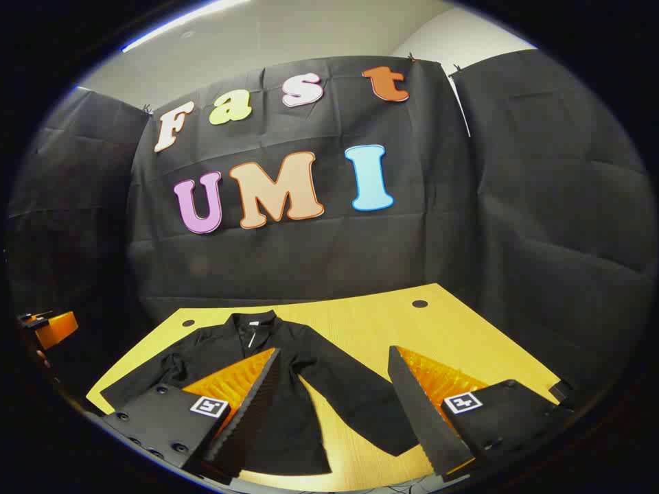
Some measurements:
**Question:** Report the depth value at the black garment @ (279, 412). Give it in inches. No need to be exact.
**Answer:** approx. 11 inches

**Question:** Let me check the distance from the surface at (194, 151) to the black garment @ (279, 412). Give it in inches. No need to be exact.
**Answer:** approx. 46 inches

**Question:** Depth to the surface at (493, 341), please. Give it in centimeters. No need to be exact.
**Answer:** approx. 39 centimeters

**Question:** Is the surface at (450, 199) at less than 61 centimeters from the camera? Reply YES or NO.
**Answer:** NO

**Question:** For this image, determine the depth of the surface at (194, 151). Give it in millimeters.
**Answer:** approx. 852 millimeters

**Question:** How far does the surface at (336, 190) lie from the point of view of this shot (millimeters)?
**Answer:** approx. 862 millimeters

